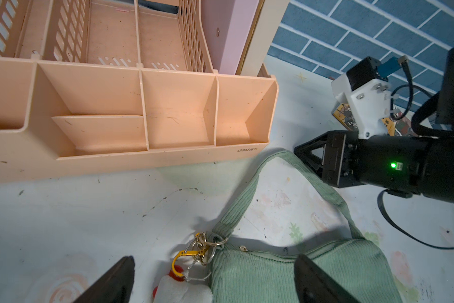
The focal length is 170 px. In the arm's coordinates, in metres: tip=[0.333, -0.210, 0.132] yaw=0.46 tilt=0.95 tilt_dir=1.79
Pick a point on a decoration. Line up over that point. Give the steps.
Decoration: pixel (183, 291)
Where the gripper would land: (182, 250)
Offset right in the image: about 0.000 m
Offset up in the image: about -0.034 m
Image right, in the arm's axes = (cos(yaw), sin(yaw)) = (cos(0.46), sin(0.46)) = (0.896, 0.444)
Image up, in the arm's axes = (-sin(yaw), cos(yaw)) = (-0.444, 0.896)
Move = offset right * image right + offset up * image up = 0.000 * (0.896, 0.444) + (-0.034) * (-0.444, 0.896) = (0.015, -0.030) m
Target = tip + move = (0.333, -0.210) + (0.015, -0.030) = (0.348, -0.240) m
Length of the move = sqrt(0.015^2 + (-0.030)^2) = 0.034 m
Lined up to begin with (within 0.02 m)? 0.034 >= 0.02, so no
